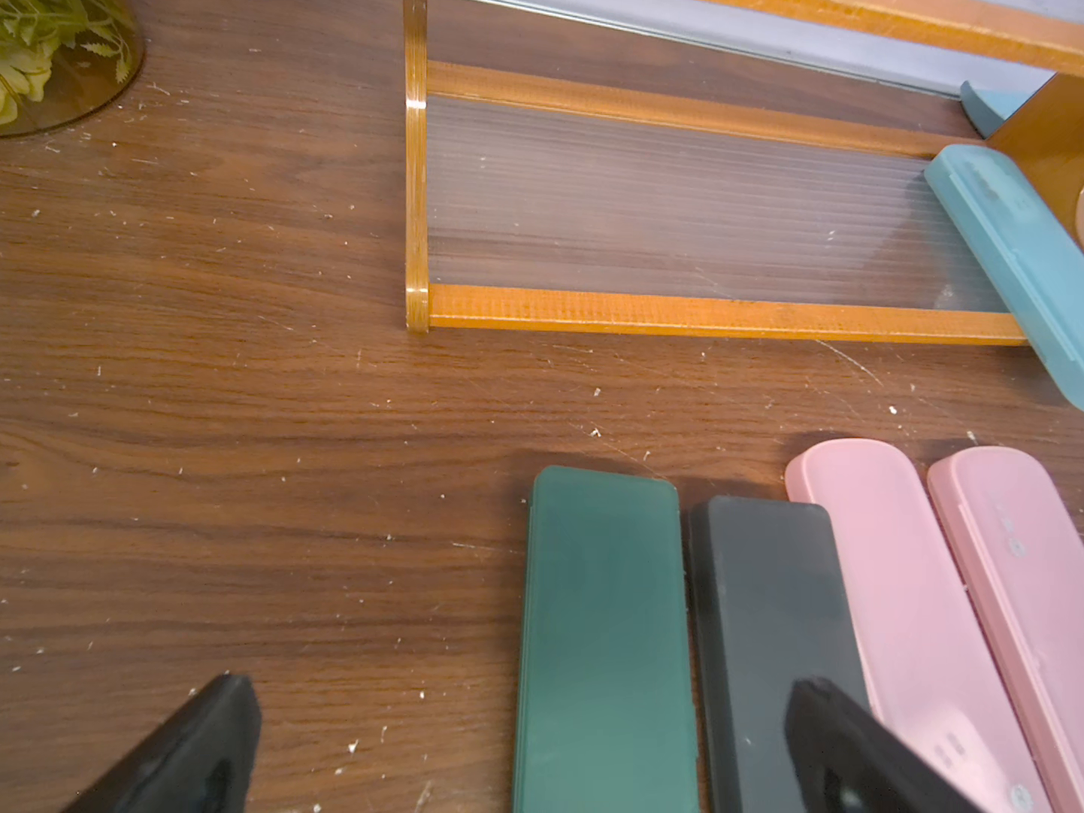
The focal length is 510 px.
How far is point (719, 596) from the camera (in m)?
0.228
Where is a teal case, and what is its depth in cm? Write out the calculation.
Location: (604, 708)
Edges: (522, 640), (688, 640)
Size in pixels = 688 − 522 = 166 px
Real size ≈ 7.1 cm
Distance from the camera = focal length × real size / size in pixels = 510 × 7.1 / 166 = 21.8 cm
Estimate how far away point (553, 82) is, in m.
0.359
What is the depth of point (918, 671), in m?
0.240
